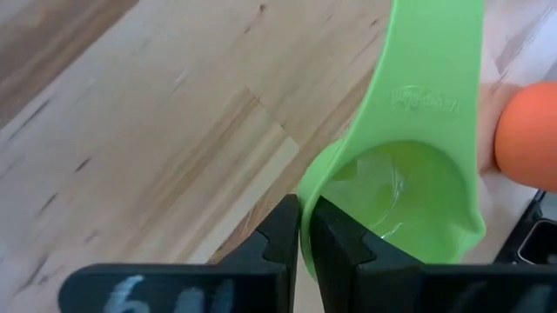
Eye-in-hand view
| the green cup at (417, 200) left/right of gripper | Right. |
